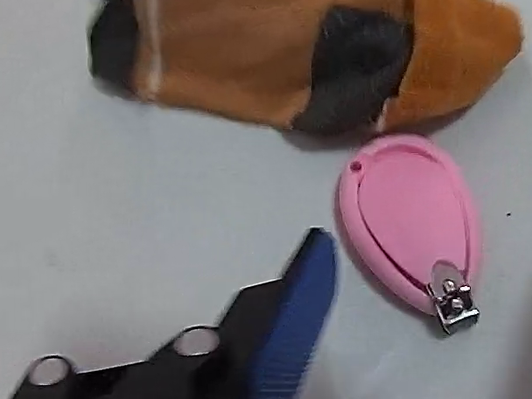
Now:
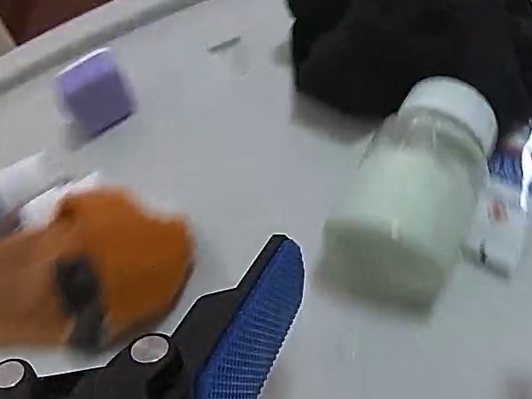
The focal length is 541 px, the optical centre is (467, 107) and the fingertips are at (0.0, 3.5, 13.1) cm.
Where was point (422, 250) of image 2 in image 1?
out of view
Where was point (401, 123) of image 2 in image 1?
out of view
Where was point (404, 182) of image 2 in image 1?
out of view
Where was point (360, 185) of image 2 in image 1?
out of view
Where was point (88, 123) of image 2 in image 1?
out of view
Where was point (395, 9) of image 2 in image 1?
out of view
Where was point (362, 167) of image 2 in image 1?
out of view
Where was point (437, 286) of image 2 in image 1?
out of view
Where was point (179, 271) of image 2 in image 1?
[493, 74]
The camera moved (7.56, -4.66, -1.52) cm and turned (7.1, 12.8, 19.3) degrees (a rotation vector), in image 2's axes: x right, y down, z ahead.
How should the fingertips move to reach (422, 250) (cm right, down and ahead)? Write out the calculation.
Match in image 1: out of view, so can't triangulate
Estimated depth ~ 15.1 cm
Right of the camera = (x - centre x) * depth / focal length = (422 - 467) * 15.1 / 541 = -1.3 cm
Down from the camera = (y - centre y) * depth / focal length = (250 - 107) * 15.1 / 541 = 4.0 cm
From the fingertips = (right, down, depth) - fingertips = (-1.3, 4.0, 15.1) - (0.0, 3.5, 13.1) = (-1.3, 0.5, 2.0) cm
Between the fingers? no
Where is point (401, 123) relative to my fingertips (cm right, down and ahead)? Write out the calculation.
Match in image 1: out of view, so can't triangulate
Estimated depth ~ 18.0 cm
Right of the camera = (x - centre x) * depth / focal length = (401 - 467) * 18.0 / 541 = -2.2 cm
Down from the camera = (y - centre y) * depth / focal length = (123 - 107) * 18.0 / 541 = 0.5 cm
From the fingertips = (right, down, depth) - fingertips = (-2.2, 0.5, 18.0) - (0.0, 3.5, 13.1) = (-2.2, -3.0, 4.9) cm
Between the fingers? no
